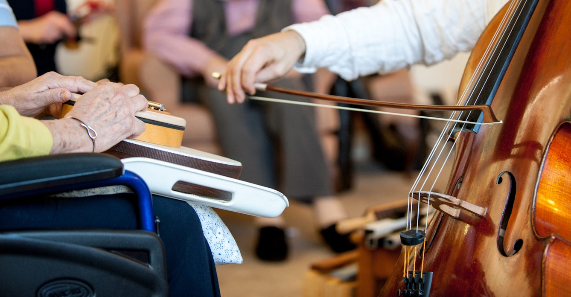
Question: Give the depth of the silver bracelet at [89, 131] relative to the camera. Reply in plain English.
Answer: The silver bracelet at [89, 131] sits 45.0 in from the camera.

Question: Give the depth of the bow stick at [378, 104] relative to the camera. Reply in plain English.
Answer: The bow stick at [378, 104] sits 51.9 in from the camera.

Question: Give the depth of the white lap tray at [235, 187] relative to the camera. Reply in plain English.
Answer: The white lap tray at [235, 187] sits 46.0 in from the camera.

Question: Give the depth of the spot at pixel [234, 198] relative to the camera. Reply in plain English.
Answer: The spot at pixel [234, 198] sits 46.4 in from the camera.

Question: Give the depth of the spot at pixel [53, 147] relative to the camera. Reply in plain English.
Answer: The spot at pixel [53, 147] sits 42.9 in from the camera.

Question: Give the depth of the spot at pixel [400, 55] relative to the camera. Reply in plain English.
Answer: The spot at pixel [400, 55] sits 69.1 in from the camera.

